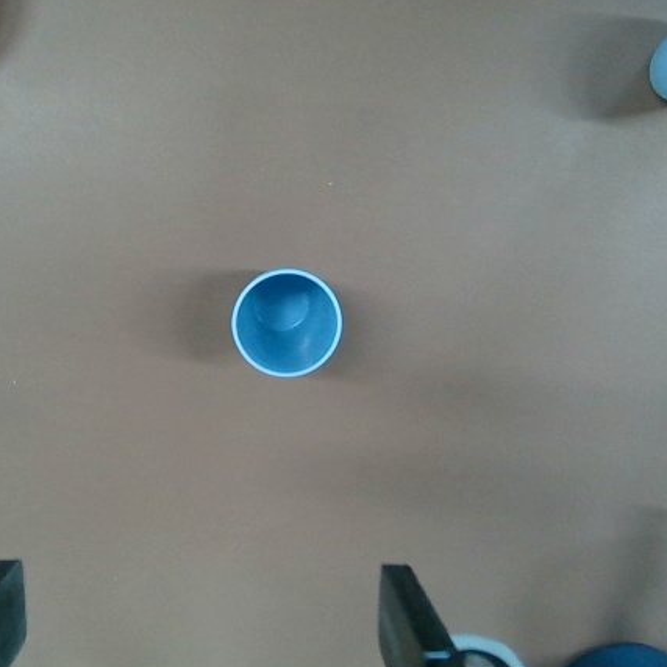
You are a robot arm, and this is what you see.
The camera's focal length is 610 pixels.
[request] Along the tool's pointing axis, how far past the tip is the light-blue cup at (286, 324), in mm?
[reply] 382 mm
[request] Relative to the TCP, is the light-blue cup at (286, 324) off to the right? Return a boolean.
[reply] true
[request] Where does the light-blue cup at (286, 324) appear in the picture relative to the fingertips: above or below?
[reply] above
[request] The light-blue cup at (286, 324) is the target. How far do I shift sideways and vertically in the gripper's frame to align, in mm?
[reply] right: 49 mm, then up: 47 mm
